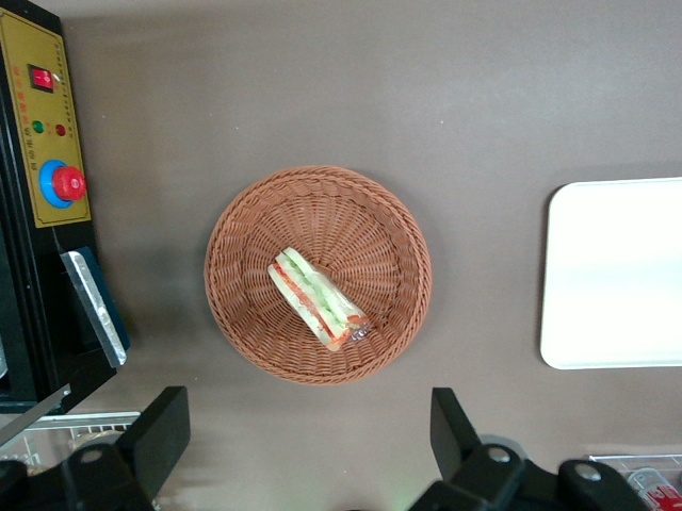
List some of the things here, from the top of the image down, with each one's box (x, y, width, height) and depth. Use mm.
- black machine: [0, 0, 120, 413], 486 mm
- brown wicker basket: [205, 166, 227, 218], 550 mm
- white tray: [540, 178, 142, 191], 565 mm
- wrapped sandwich: [267, 247, 103, 104], 479 mm
- white wire basket: [0, 412, 140, 61], 673 mm

